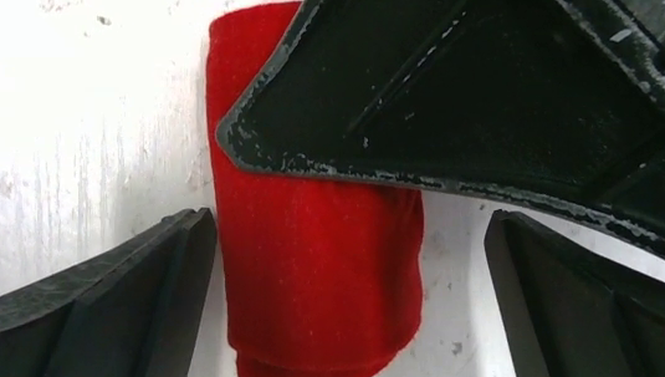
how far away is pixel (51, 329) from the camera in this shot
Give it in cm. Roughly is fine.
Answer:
8
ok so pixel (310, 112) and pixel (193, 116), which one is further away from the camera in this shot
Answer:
pixel (193, 116)
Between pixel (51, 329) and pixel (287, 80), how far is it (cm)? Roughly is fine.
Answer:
6
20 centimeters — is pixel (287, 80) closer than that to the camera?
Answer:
Yes.
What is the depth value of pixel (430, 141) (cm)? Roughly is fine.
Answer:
10
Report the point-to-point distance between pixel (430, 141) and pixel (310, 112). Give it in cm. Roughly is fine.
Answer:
3
